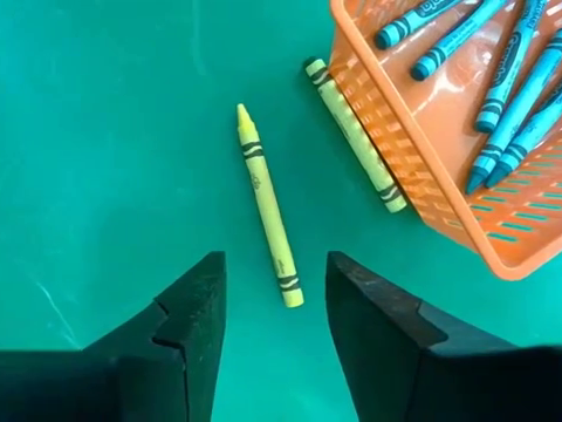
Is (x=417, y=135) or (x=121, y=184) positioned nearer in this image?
(x=417, y=135)

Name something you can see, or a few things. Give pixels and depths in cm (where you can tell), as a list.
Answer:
- small orange mesh basket (425,176)
- darker green crayon (354,134): 17.3 cm
- thin yellow-green wax crayon (267,220): 16.8 cm

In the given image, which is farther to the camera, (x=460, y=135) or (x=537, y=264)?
(x=460, y=135)

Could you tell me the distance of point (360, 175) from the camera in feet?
0.595

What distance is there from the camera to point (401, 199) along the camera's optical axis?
0.579ft

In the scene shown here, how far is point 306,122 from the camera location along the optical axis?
17.7cm

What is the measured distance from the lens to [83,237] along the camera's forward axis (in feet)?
0.523

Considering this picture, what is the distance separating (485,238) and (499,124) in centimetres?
8.3

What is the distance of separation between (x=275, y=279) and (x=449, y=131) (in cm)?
10.6

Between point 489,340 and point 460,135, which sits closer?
point 489,340

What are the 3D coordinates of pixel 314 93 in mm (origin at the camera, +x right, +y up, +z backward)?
(15, 54, -177)

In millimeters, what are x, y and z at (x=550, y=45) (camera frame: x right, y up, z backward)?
(126, 78, -188)

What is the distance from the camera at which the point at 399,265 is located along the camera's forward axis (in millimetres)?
185

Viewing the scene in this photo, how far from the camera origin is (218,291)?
3.28 inches

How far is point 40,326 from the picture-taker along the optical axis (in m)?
0.156

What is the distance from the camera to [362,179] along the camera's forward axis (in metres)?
0.181

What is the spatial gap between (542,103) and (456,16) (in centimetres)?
5.8

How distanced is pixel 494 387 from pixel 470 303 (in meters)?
0.157
